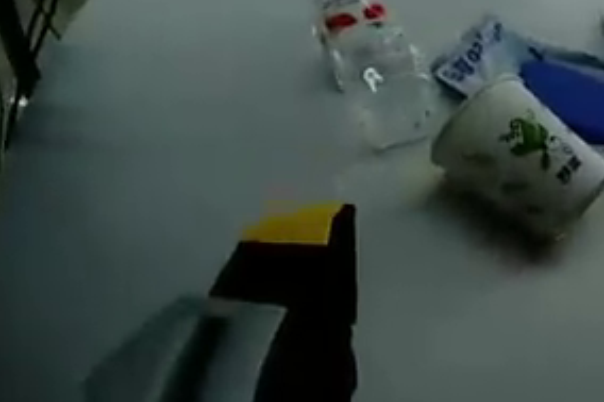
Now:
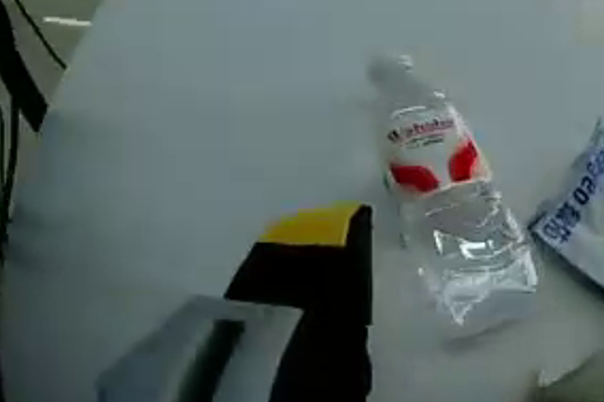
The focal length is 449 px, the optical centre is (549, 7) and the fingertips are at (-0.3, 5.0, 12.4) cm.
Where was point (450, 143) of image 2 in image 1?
[365, 2]
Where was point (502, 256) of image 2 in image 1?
[409, 87]
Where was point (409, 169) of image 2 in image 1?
[335, 17]
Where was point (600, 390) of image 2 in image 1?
[471, 141]
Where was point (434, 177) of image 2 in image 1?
[353, 17]
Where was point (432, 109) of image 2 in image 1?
out of view
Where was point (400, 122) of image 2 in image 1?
out of view
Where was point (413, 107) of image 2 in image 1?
out of view
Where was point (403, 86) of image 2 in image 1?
out of view
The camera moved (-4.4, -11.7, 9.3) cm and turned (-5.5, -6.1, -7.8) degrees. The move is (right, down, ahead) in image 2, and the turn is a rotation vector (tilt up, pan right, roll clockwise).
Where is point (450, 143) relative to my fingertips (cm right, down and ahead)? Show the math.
In image 1: (365, 2)
Lens distortion: small
Without the rotation = (365, 2) rotated by (5.5, 6.1, 7.8) degrees = (423, -61)
Parallax in y = -61 - 143 = -204 px
Pixels from centre = -61 - 7 = -68 px
Depth = (focal length * move down - pixels from centre * move ahead) / parallax = (449 * (-11.7) - (-68) * 9.3) / (-204) = (-5253.3 - (-632.4)) / (-204) = -4620.9 / (-204) = 22.7 cm
Right of the camera ≈ -5.3 cm
Down from the camera ≈ 7.2 cm
Offset = (right, down, depth) - fingertips = (-5.3, 7.2, 22.7) - (-0.3, 5.0, 12.4) = (-5.0, 2.2, 10.3) cm
Would closing now pinch that exact spot? no
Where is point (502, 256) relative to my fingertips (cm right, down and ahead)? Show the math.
In image 1: (409, 87)
Lens distortion: too large to triangulate
Estimated depth ≈ 18.6 cm
Right of the camera ≈ -2.2 cm
Down from the camera ≈ 11.6 cm
Offset = (right, down, depth) - fingertips = (-2.2, 11.6, 18.6) - (-0.3, 5.0, 12.4) = (-1.9, 6.6, 6.2) cm
Would closing now pinch that exact spot? no
